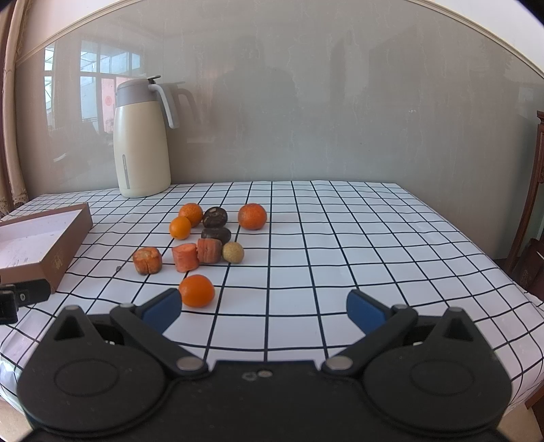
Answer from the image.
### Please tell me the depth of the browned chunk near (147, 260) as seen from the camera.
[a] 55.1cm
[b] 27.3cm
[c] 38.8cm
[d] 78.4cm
[b] 27.3cm

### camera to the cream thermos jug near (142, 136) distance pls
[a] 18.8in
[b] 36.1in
[a] 18.8in

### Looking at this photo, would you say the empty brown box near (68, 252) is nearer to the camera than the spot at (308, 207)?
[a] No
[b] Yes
[b] Yes

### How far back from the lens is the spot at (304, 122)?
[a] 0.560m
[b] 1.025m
[a] 0.560m

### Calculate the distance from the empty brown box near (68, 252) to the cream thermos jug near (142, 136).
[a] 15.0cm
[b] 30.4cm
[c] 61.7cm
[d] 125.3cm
[b] 30.4cm

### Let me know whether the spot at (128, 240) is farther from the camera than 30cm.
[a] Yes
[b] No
[a] Yes

